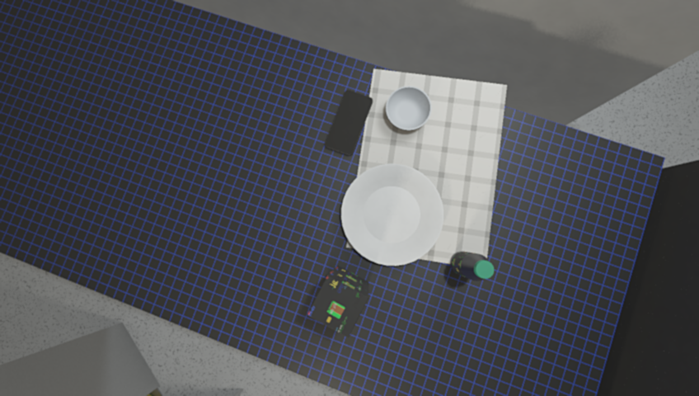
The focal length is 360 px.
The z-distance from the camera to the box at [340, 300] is 57cm.
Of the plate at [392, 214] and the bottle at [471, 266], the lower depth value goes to the bottle.
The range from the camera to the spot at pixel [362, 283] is 70cm.
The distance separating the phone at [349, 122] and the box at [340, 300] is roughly 40cm.
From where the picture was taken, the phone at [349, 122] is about 80cm away.
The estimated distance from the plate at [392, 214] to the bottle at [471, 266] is 21cm.
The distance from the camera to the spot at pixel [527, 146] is 78cm.
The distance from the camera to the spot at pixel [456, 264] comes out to 71cm.
